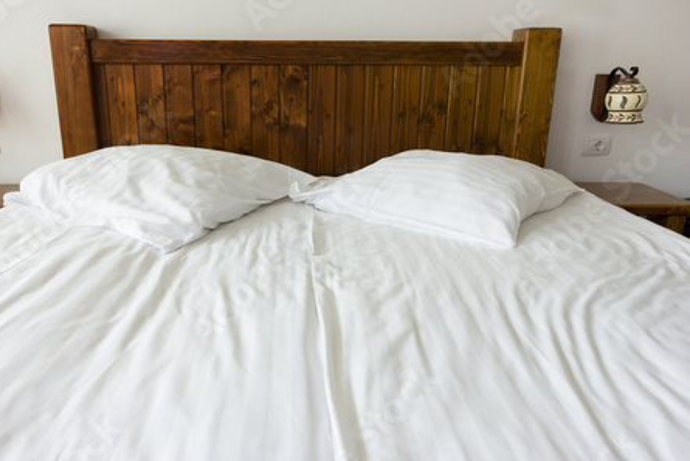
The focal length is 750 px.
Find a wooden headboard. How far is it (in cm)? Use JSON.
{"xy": [306, 95], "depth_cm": 233.7}
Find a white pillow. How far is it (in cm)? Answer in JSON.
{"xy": [158, 190], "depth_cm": 190.6}
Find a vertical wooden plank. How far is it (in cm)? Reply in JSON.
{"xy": [535, 92], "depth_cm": 233.5}
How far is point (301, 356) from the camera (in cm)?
135.2
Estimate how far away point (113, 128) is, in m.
2.353
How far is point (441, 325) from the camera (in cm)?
144.0
